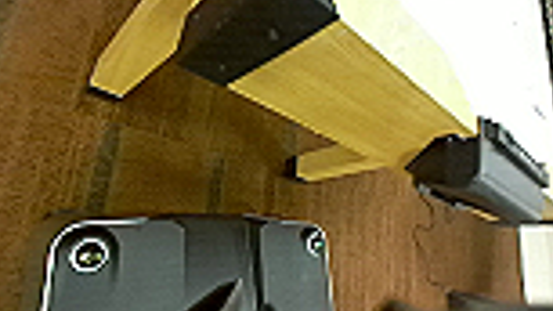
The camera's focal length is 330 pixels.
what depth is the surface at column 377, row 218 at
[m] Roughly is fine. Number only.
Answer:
1.56
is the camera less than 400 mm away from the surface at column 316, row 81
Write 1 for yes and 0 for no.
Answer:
1
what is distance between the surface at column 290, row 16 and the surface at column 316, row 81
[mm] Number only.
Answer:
83
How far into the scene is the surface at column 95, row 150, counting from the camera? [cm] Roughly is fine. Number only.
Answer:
85
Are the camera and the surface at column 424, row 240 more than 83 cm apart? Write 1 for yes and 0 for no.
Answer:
1
